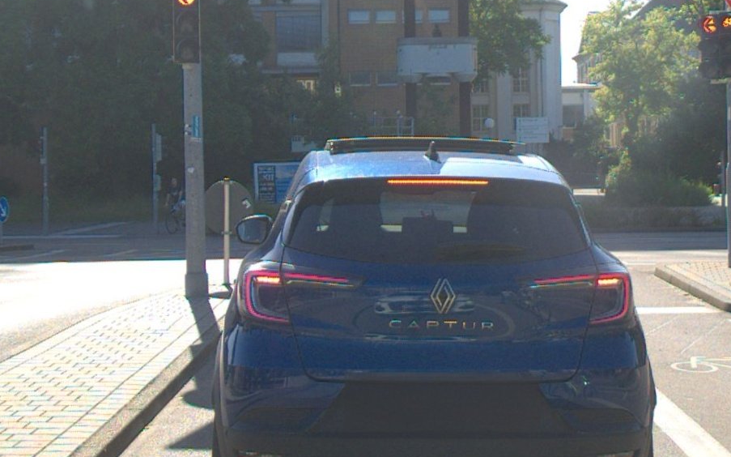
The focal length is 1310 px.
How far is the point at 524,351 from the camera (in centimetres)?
492

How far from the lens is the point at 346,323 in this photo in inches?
193

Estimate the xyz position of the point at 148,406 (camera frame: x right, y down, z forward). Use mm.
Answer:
(-1265, 987, 7787)

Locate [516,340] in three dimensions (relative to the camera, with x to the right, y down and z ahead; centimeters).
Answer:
(56, 40, 488)

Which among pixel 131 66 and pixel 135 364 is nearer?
pixel 135 364

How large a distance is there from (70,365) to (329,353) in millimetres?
4769

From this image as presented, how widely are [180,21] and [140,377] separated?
5460cm

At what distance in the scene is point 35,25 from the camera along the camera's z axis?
51417mm

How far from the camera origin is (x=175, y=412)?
8000 millimetres

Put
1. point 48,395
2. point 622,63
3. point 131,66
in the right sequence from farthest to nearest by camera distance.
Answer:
point 622,63 > point 131,66 > point 48,395

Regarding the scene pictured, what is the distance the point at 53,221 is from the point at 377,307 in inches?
1889

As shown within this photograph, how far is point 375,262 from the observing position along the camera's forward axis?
492cm

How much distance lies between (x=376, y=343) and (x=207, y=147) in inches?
2290

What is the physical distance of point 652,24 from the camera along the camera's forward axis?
257 ft

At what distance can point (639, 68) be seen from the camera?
75.3 metres

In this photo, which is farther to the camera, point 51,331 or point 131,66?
point 131,66

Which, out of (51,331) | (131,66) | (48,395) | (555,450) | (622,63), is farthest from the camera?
(622,63)

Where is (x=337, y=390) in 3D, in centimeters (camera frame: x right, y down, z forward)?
(-10, 57, 485)

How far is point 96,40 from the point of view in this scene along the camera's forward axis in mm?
55798

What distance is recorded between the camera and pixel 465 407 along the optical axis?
16.0 ft

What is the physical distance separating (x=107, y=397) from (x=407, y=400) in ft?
11.7

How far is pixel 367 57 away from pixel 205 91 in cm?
2781

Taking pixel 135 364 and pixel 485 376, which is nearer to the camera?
pixel 485 376
